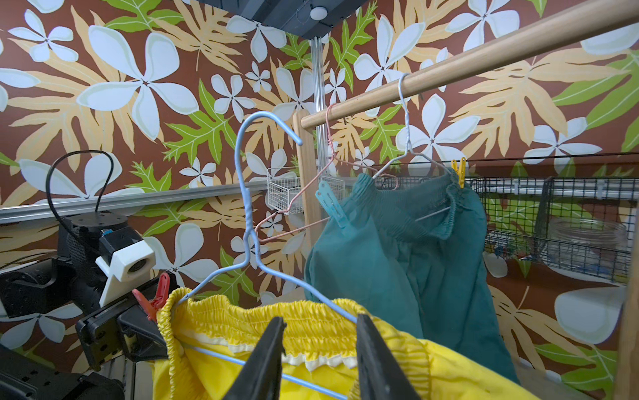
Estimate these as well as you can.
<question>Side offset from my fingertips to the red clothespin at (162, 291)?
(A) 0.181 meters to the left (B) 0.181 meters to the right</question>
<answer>A</answer>
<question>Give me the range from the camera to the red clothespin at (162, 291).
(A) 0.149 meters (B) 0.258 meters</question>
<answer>B</answer>
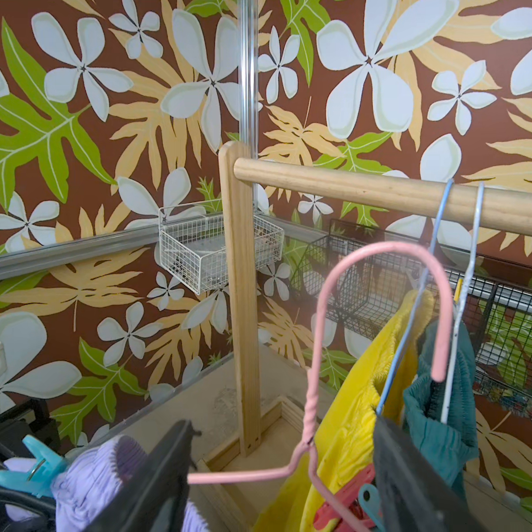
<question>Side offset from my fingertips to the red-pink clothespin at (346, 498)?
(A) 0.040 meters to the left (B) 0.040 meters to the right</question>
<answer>B</answer>
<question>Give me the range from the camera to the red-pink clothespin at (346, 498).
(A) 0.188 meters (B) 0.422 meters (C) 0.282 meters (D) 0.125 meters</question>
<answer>A</answer>
